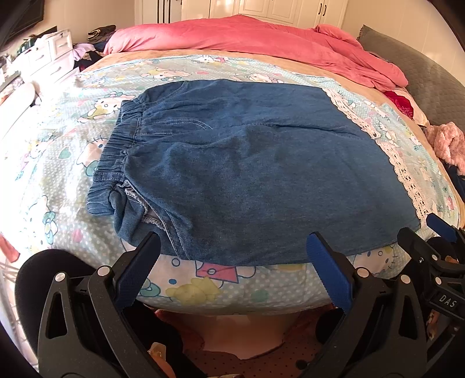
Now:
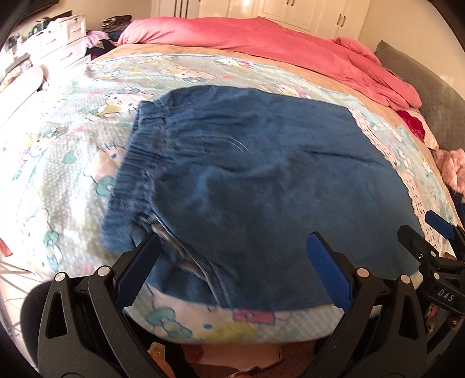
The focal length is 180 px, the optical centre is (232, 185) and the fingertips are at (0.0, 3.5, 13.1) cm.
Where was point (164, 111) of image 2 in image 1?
[142, 106]
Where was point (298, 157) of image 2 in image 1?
[259, 129]
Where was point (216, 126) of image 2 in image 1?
[185, 113]
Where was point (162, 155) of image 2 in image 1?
[137, 138]
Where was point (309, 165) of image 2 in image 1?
[271, 136]
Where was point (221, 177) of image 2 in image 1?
[183, 149]
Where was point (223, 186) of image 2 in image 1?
[185, 156]
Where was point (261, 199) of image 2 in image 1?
[219, 164]
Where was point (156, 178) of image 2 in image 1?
[130, 154]
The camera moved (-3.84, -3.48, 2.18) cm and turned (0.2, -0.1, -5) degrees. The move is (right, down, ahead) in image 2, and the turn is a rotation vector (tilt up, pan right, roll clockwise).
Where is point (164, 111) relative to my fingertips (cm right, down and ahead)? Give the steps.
Match in image 1: (142, 106)
Lens distortion: too large to triangulate
Depth: about 21.5 cm
Right of the camera: about -9.2 cm
Down from the camera: about -10.1 cm
From the fingertips = (right, down, depth) - fingertips = (-9.2, -10.1, 21.5) - (0.0, 3.5, 13.1) = (-9.2, -13.6, 8.4) cm
Between the fingers? no
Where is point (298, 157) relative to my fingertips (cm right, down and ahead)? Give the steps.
Match in image 1: (259, 129)
Lens distortion: too large to triangulate
Depth: about 20.5 cm
Right of the camera: about 8.0 cm
Down from the camera: about -3.4 cm
From the fingertips = (right, down, depth) - fingertips = (8.0, -3.4, 20.5) - (0.0, 3.5, 13.1) = (8.0, -6.9, 7.4) cm
Between the fingers? no
